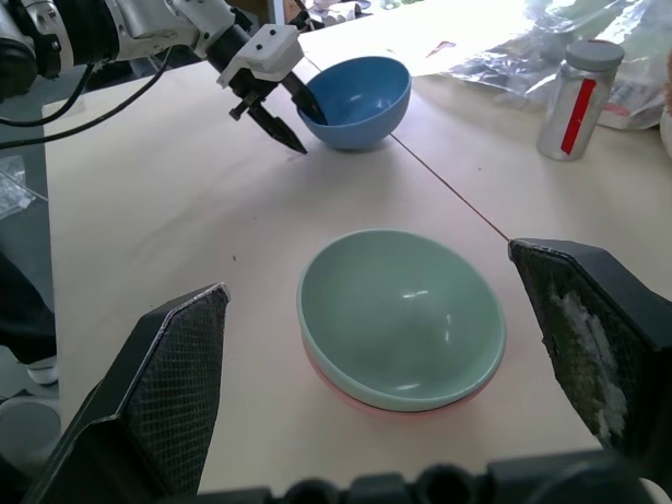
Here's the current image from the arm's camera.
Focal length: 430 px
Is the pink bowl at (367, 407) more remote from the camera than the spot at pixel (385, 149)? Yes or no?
no

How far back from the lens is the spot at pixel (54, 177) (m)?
0.469 m

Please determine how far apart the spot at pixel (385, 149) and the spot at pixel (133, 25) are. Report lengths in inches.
10.8 in

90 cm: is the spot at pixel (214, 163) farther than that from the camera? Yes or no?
no

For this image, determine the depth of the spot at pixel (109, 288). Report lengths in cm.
36.9 cm

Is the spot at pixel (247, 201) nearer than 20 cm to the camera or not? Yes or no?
no

